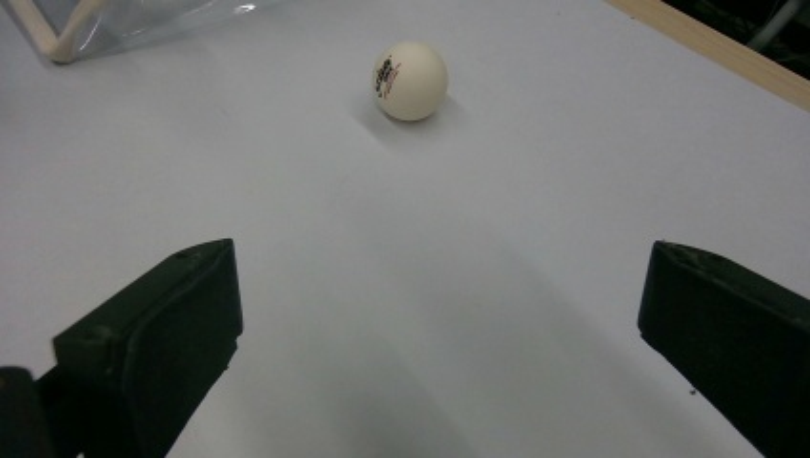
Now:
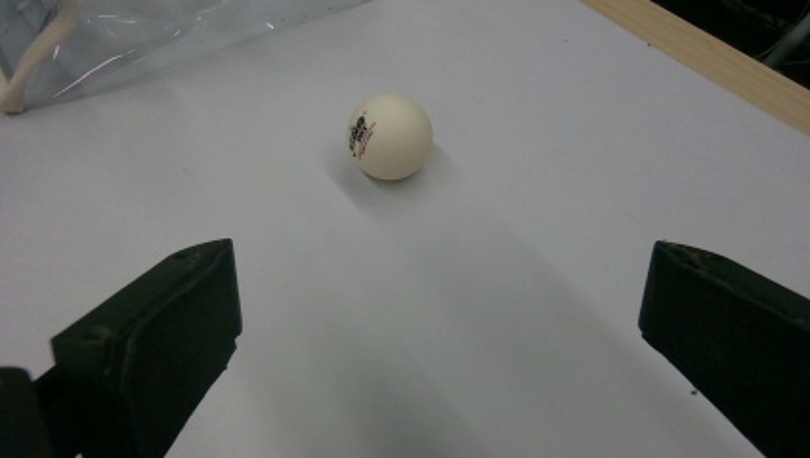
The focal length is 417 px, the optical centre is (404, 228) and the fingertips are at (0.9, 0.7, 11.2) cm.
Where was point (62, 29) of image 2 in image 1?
out of view
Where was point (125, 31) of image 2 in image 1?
out of view
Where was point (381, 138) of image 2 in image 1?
[404, 80]
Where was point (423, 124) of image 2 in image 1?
[440, 70]
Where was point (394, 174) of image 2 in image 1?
[413, 115]
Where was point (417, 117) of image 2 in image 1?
[435, 62]
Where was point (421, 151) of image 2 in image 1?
[437, 95]
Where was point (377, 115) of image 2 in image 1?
[401, 57]
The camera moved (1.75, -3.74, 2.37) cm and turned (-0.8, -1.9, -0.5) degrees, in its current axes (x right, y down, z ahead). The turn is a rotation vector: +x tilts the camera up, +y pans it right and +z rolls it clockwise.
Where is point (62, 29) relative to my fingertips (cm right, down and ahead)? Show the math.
Same point in image 1: out of view, so can't triangulate
Estimated depth ~ 19.2 cm
Right of the camera ~ -15.9 cm
Down from the camera ~ -9.3 cm
From the fingertips = (right, down, depth) - fingertips = (-15.9, -9.3, 19.2) - (0.9, 0.7, 11.2) = (-16.8, -10.0, 8.0) cm
Would closing now pinch that exact spot? no
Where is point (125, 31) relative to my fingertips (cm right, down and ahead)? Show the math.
Same point in image 1: out of view, so can't triangulate
Estimated depth ~ 25.1 cm
Right of the camera ~ -17.0 cm
Down from the camera ~ -12.0 cm
From the fingertips = (right, down, depth) - fingertips = (-17.0, -12.0, 25.1) - (0.9, 0.7, 11.2) = (-17.9, -12.7, 13.9) cm
Would closing now pinch that exact spot? no
